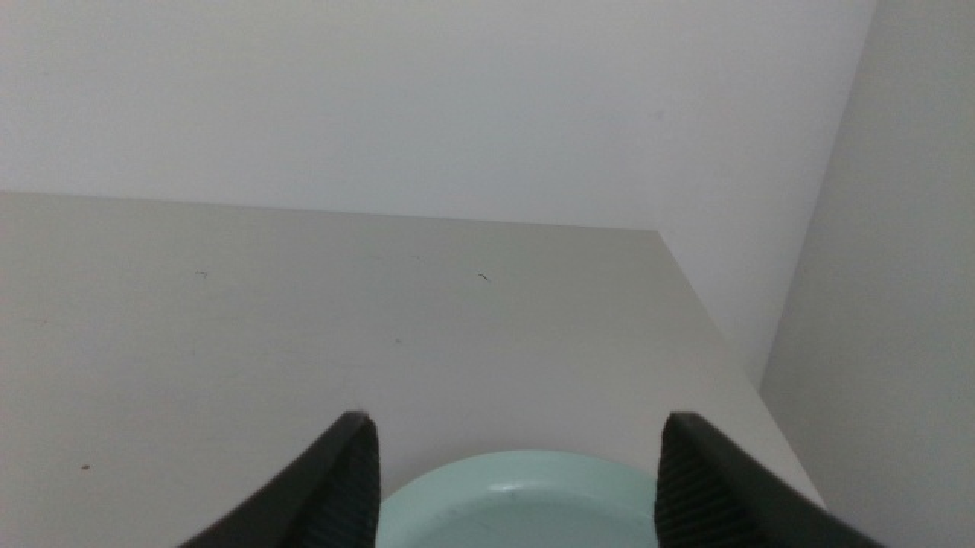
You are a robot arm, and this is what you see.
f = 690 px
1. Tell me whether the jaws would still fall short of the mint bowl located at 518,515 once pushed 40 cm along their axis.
no
